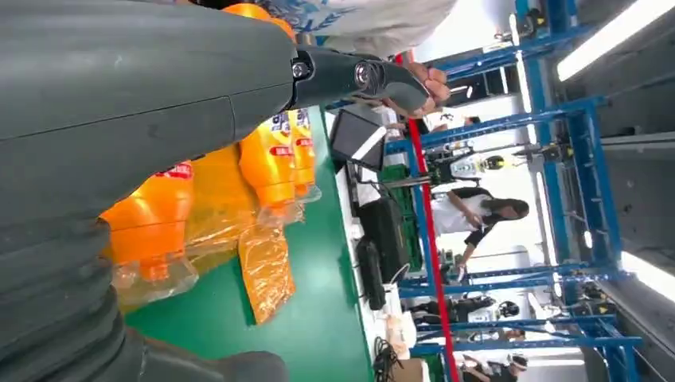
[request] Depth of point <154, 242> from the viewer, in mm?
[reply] Roughly 268 millimetres from the viewpoint.
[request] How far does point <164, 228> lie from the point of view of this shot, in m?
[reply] Somewhere near 0.274 metres.
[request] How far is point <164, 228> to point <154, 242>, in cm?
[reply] Roughly 1.3 centimetres in a straight line.
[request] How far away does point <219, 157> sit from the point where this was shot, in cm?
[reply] Depth: 44.8 centimetres.
